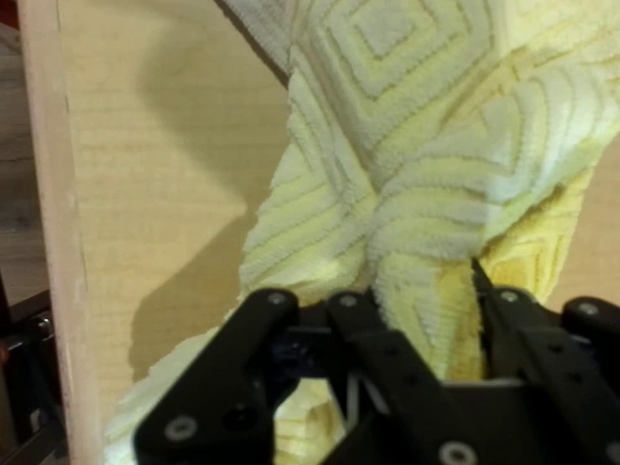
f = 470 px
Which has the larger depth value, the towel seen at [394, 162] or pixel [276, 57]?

pixel [276, 57]

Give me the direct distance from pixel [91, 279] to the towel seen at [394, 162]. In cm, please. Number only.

17.7

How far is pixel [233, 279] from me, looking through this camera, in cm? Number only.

24.7

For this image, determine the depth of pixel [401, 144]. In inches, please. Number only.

5.6

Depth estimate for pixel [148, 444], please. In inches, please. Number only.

3.1

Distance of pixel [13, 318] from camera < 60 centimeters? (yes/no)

yes

